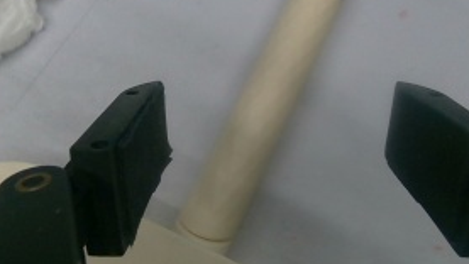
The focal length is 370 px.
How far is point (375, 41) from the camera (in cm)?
17.3
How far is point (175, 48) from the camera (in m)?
0.16
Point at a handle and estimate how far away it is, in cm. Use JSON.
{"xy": [222, 193], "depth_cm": 13.3}
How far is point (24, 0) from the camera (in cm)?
16.4
